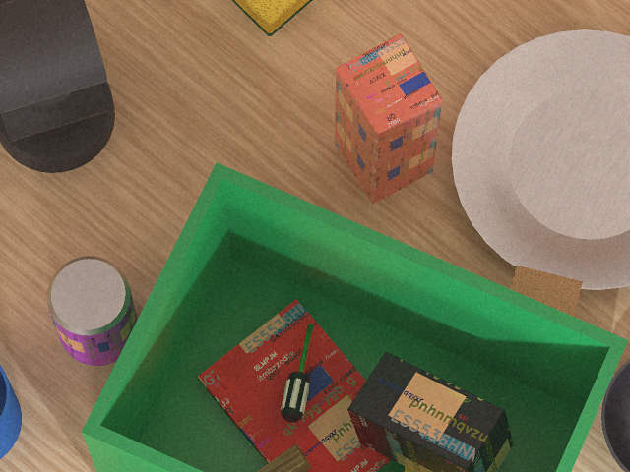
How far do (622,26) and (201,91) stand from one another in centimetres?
41.2

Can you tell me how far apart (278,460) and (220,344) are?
129mm

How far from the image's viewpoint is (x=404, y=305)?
2214 millimetres

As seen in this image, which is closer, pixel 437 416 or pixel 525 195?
pixel 437 416

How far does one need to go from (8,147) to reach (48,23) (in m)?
0.316

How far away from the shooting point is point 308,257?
86.92 inches

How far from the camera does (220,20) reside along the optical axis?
7.854 ft

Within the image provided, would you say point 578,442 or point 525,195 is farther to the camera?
point 525,195

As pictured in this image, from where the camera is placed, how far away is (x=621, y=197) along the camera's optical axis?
2.333 meters

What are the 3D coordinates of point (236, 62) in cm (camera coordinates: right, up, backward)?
(-7.5, 16.7, -238.0)

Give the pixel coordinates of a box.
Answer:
(386,118)

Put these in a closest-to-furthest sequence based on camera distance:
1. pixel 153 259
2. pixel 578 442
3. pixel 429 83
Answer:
pixel 578 442 < pixel 429 83 < pixel 153 259

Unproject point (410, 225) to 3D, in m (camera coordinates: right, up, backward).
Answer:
(0.090, 0.010, -2.328)

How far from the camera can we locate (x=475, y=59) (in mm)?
2381

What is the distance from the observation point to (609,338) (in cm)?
206.5

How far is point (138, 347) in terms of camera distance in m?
2.063

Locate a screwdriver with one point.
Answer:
(297,384)

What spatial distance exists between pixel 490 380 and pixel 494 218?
6.03 inches

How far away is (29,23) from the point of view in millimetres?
2029
